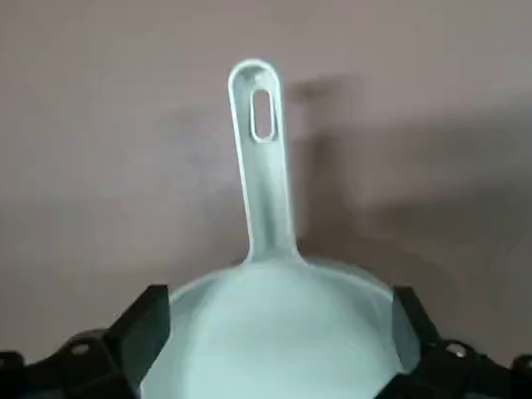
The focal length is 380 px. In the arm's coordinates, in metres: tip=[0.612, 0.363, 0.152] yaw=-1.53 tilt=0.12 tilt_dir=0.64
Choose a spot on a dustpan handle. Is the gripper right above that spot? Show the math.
Dustpan handle: at (264, 168)
Going straight down, the gripper lands at: (309, 227)
Gap right in the image ≈ -0.025 m
Gap up in the image ≈ 0.049 m
Image right, in the arm's axes = (cos(yaw), sin(yaw)) = (cos(-1.53), sin(-1.53)) = (0.041, -0.999)
Image up, in the arm's axes = (-sin(yaw), cos(yaw)) = (0.999, 0.041)
Move = gap right × image right + gap up × image up = -0.025 × (0.041, -0.999) + 0.049 × (0.999, 0.041) = (0.048, 0.027) m
New position = tip + move = (0.612, 0.363) + (0.048, 0.027) = (0.660, 0.390) m
Length of the move = √(0.048² + 0.027²) = 0.055 m
Lined up (within 0.02 m)? 0.055 ≥ 0.02, so no
